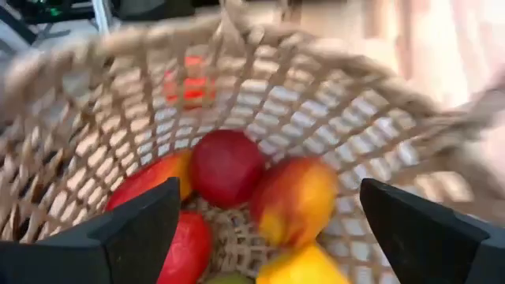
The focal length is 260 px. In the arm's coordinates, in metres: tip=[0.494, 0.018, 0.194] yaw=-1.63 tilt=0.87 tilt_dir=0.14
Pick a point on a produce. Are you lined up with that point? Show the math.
Produce: at (226, 167)
Spot straight below the gripper: (294, 231)
Offset right in the image: about -0.061 m
Offset up in the image: about 0.061 m
Image right, in the arm's axes = (cos(yaw), sin(yaw)) = (cos(-1.63), sin(-1.63)) = (-0.059, -0.998)
Image up, in the arm's axes = (-sin(yaw), cos(yaw)) = (0.998, -0.059)
Move = offset right * image right + offset up * image up = -0.061 * (-0.059, -0.998) + 0.061 * (0.998, -0.059) = (0.064, 0.057) m
New position = tip + move = (0.494, 0.018) + (0.064, 0.057) = (0.558, 0.075) m
Length of the move = sqrt(0.064^2 + 0.057^2) = 0.086 m
Lined up (within 0.02 m)? 0.086 >= 0.02, so no
